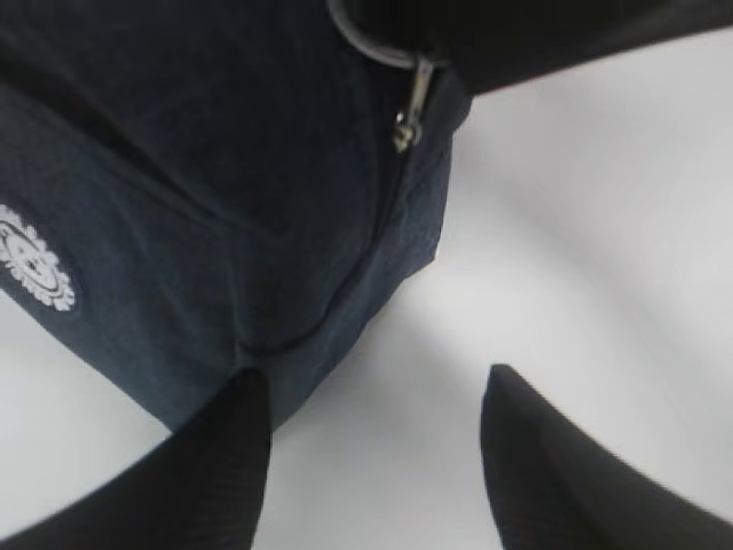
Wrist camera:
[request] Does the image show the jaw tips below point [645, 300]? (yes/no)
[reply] Yes.
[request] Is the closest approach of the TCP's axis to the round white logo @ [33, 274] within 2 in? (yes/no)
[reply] No
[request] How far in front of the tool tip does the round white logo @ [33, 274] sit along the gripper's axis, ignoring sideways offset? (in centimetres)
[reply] 4 cm more.
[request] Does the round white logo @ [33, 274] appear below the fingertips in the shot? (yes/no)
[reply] No.
